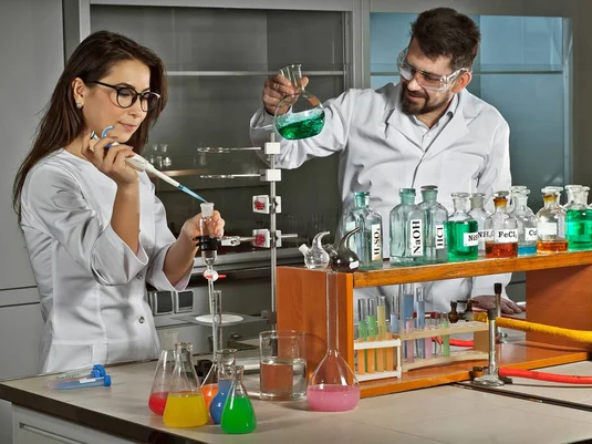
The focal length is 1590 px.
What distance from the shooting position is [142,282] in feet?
12.8

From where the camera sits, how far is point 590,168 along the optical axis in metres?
7.76

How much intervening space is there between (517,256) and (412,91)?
1.41m

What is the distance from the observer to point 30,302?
5.69 metres

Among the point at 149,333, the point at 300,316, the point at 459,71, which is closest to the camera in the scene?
the point at 300,316

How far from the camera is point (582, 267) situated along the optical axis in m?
3.86

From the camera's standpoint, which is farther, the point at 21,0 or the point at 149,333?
the point at 21,0

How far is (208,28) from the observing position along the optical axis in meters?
6.29

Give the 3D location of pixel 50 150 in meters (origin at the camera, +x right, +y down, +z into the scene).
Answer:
(-0.59, -0.17, 3.83)

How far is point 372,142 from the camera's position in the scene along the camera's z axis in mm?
5292

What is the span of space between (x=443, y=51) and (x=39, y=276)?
153cm

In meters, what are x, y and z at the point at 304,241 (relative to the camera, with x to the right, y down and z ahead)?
(0.04, 0.08, 6.70)

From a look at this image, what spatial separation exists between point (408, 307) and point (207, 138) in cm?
303

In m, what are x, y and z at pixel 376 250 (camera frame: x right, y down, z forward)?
(0.17, 0.06, 3.31)

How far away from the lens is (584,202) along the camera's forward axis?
12.4 ft

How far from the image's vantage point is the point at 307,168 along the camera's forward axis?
6.76 meters

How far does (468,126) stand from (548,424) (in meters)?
2.47

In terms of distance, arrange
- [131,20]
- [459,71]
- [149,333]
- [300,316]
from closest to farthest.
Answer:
[300,316], [149,333], [459,71], [131,20]

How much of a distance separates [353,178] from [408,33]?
1750 millimetres

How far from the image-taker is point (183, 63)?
621 cm

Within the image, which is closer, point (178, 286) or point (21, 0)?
point (178, 286)

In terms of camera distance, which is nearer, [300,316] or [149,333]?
[300,316]

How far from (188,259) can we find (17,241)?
6.30 ft
